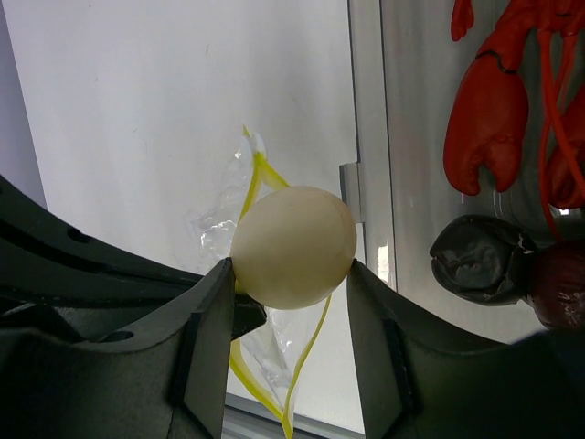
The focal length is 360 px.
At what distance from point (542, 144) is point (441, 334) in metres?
0.19

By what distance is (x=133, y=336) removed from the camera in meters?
0.07

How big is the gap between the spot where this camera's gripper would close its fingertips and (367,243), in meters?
0.06

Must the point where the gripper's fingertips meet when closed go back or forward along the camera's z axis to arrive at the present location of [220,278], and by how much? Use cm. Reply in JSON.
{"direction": "back", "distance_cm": 2.8}

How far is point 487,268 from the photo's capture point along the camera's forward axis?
0.20 meters

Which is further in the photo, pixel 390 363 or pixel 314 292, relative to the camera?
pixel 314 292

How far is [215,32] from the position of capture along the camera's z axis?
35.3cm

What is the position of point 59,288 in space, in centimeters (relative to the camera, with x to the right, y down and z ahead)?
(-7.5, 2.1, 11.2)

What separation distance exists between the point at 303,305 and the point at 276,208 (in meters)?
0.04

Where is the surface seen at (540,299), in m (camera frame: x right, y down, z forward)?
(0.131, 0.041, 0.189)

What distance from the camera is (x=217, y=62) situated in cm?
35.8

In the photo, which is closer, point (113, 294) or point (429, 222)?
point (113, 294)

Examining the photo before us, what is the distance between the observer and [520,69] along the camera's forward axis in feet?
0.66

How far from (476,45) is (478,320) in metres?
0.19

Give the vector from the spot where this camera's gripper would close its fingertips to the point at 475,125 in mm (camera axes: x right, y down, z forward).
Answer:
(110, -78, 64)

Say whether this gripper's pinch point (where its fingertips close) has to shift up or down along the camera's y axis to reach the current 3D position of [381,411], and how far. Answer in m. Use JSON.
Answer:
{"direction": "down", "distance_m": 0.027}

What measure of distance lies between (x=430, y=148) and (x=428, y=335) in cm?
21.1

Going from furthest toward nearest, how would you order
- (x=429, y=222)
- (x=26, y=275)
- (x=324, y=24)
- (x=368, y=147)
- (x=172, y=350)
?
(x=324, y=24), (x=429, y=222), (x=368, y=147), (x=26, y=275), (x=172, y=350)

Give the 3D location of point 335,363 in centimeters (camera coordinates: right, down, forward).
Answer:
(3.8, 13.3, 33.8)

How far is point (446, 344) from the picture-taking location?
0.07 m

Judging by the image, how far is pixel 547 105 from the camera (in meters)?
0.18

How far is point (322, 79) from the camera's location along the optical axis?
29.6 centimetres

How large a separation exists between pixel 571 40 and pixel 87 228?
621mm

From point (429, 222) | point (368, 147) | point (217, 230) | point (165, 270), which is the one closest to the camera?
point (165, 270)

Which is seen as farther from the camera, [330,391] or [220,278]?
[330,391]

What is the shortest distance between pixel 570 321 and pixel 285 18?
0.30 meters

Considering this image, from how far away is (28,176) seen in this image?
25.55 inches
